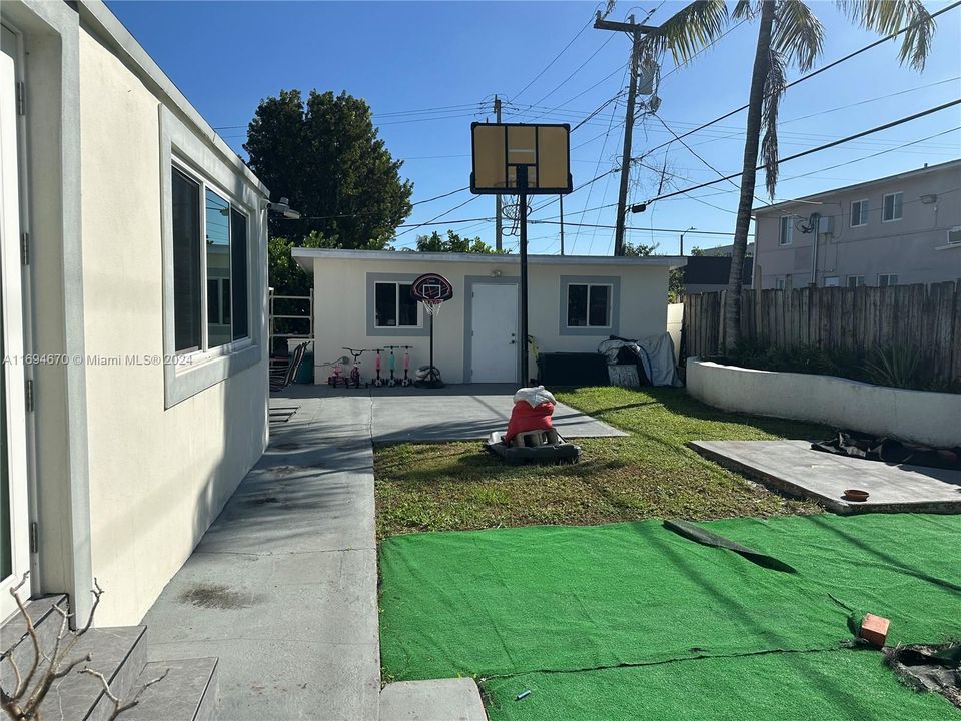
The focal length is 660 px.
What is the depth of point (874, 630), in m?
3.297
